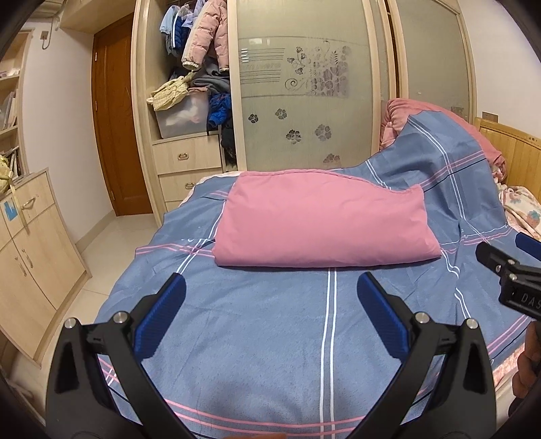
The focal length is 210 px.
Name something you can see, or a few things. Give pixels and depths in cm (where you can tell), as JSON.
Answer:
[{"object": "pink cloth", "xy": [321, 223], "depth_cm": 40.1}, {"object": "blue plaid bedspread", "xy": [256, 337], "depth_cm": 27.5}, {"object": "low cabinet", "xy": [30, 243]}]

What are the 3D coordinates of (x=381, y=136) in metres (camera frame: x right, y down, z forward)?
(0.644, -0.460, 1.009)

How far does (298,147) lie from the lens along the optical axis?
1078 millimetres

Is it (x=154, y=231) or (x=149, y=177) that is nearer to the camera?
(x=149, y=177)

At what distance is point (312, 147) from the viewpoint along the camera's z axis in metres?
1.079

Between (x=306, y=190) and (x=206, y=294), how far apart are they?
1.045 ft

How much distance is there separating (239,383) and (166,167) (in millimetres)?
1246

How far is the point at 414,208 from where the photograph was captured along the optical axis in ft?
1.348

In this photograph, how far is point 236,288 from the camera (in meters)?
0.369

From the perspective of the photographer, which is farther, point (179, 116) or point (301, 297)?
point (179, 116)

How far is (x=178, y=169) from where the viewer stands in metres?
1.171

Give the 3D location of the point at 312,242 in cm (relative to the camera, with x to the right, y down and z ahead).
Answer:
(8.2, 5.1, 39.0)

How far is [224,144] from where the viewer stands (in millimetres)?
1072

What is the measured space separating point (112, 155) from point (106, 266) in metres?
1.033

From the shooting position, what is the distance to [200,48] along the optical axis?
2.642ft

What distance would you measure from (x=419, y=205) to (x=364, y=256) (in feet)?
0.725

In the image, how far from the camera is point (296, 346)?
10.20 inches

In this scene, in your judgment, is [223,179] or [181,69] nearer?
[223,179]
